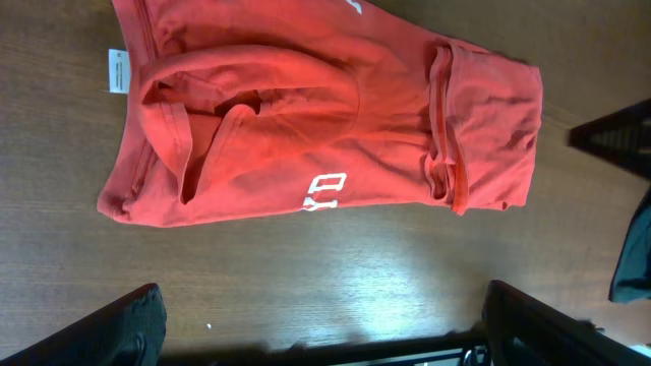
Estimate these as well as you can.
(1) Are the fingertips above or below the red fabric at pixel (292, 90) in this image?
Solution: In the image, the fingertips are below the red fabric at pixel (292, 90).
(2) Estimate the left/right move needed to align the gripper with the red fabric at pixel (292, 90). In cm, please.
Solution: Looks like 3.0 cm to the left.
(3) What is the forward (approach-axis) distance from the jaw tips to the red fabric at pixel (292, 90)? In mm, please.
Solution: Close to 229 mm.
